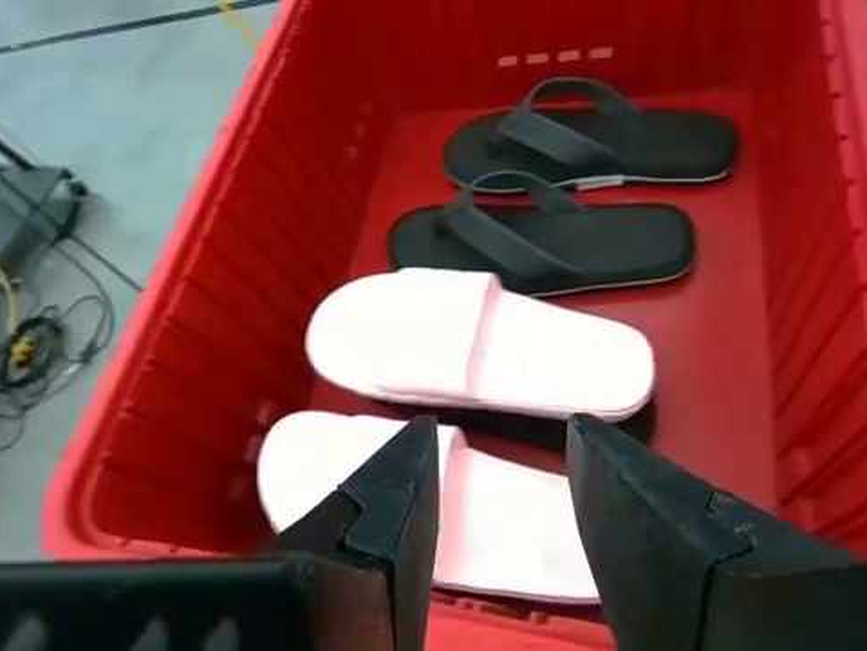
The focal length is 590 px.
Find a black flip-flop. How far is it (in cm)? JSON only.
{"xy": [607, 145], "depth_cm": 58.9}
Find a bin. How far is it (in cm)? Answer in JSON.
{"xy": [808, 405], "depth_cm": 35.7}
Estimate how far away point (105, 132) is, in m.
2.655
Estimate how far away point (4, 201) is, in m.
2.368
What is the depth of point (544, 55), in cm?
60.5
